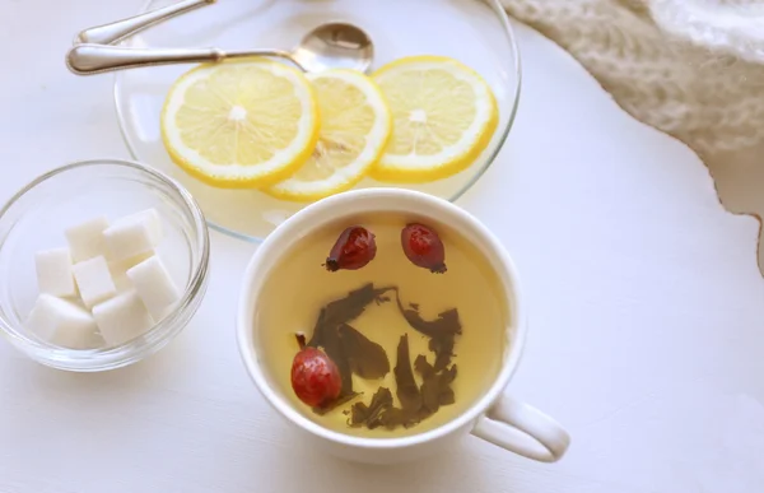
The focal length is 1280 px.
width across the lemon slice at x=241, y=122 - 5.9 cm
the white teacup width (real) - 8.3 cm
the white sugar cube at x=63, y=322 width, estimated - 1.5 cm
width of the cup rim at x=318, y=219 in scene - 8.7 cm
